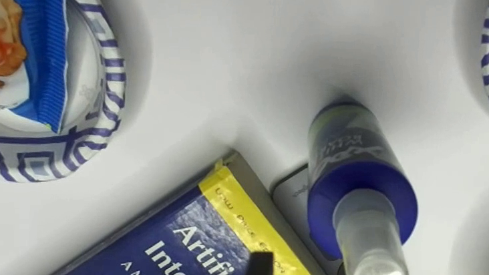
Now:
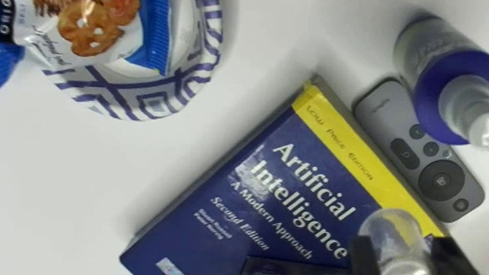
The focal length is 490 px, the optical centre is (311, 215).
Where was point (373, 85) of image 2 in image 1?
[294, 168]
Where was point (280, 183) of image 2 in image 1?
[179, 267]
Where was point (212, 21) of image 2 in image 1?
[112, 84]
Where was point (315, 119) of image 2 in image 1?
[224, 203]
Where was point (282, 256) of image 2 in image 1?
out of view
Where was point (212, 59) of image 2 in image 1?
[109, 124]
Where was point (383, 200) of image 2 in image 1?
out of view
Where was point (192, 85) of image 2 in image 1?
[83, 151]
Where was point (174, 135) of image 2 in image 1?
[64, 198]
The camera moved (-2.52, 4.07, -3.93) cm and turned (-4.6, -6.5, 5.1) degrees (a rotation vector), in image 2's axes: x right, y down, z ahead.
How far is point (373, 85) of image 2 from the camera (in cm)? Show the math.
Match in image 1: (294, 168)
Lens distortion: small
Without the rotation = (294, 168) rotated by (4.6, 6.5, -5.1) degrees = (344, 127)
Parallax in y = 127 − 85 = 42 px
Pixels from centre = 127 − 215 = -88 px
Depth = (focal length × move down − pixels from centre × move ahead) ÷ parallax = (490 × 4.07 − (-88) × (-3.93)) ÷ 42 = (1994.3 − 345.84) ÷ 42 = 1648.46 ÷ 42 = 39.2 cm
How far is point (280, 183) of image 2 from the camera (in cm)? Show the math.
Match in image 1: (179, 267)
Lens distortion: small
Without the rotation = (179, 267) rotated by (4.6, 6.5, -5.1) degrees = (241, 235)
Parallax in y = 235 − 183 = 52 px
Pixels from centre = 235 − 215 = 20 px
Depth = (focal length × move down − pixels from centre × move ahead) ÷ parallax = (490 × 4.07 − 20 × (-3.93)) ÷ 52 = (1994.3 − (-78.6)) ÷ 52 = 2072.9 ÷ 52 = 39.9 cm
